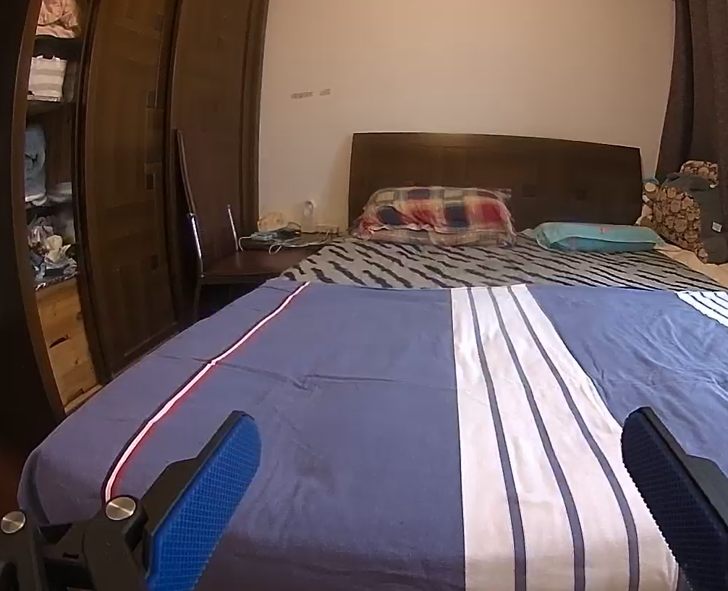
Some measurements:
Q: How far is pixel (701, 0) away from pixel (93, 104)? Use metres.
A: 2.56
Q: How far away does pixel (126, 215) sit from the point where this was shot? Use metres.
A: 1.44
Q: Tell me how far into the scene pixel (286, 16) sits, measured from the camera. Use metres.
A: 2.11
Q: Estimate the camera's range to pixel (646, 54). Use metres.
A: 1.74
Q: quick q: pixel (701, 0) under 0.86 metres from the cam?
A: No.
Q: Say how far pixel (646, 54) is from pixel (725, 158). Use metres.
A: 0.83
